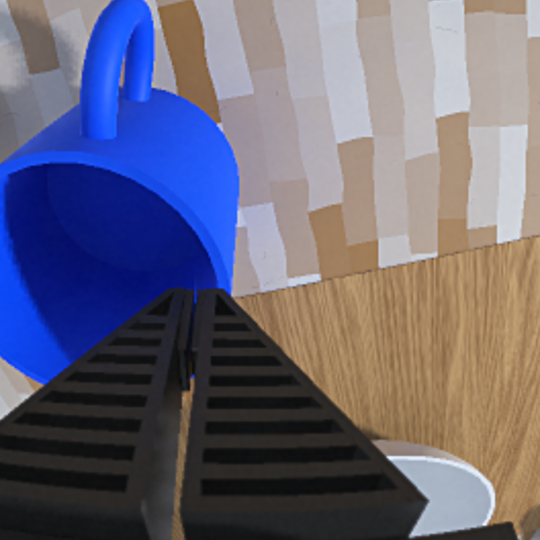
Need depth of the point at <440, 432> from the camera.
That's 11.3 inches.
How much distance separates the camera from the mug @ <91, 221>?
8.0 inches or so.
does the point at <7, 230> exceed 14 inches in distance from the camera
No
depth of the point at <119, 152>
That's 4.5 inches.
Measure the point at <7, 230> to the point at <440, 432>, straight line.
Close to 10.4 inches.
